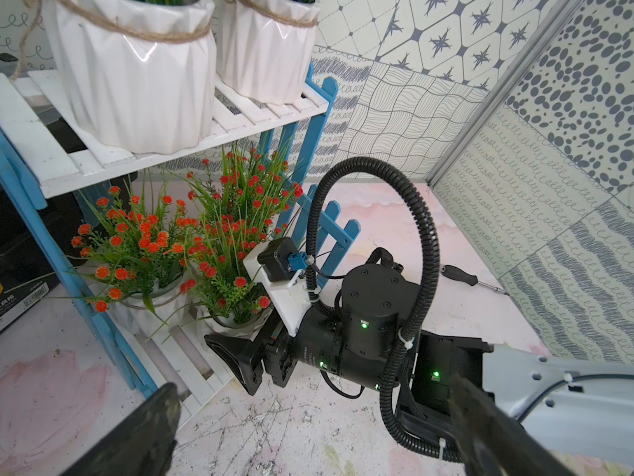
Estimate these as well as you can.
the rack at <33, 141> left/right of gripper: Left
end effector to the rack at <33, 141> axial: 4.1 in
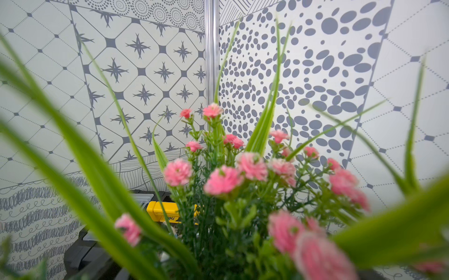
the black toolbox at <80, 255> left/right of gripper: Left
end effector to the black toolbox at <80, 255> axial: 3.9 in
